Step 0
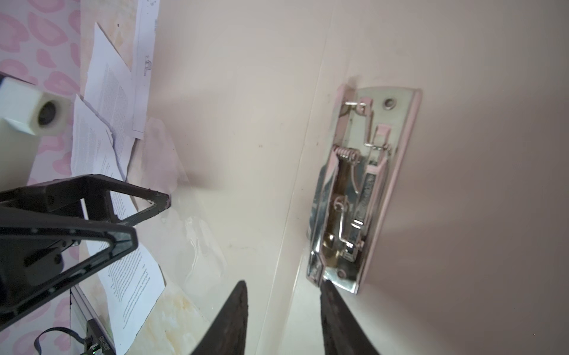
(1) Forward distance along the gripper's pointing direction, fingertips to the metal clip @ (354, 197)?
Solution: approximately 3.1 centimeters
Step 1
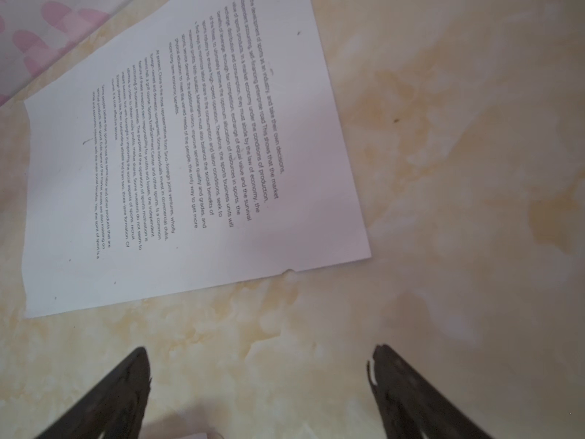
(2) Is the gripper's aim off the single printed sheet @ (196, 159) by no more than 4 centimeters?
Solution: no
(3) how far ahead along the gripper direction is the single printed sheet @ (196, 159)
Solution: approximately 10.5 centimeters
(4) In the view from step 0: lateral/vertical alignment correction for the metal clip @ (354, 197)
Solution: 4.1 centimeters to the right / 3.0 centimeters up
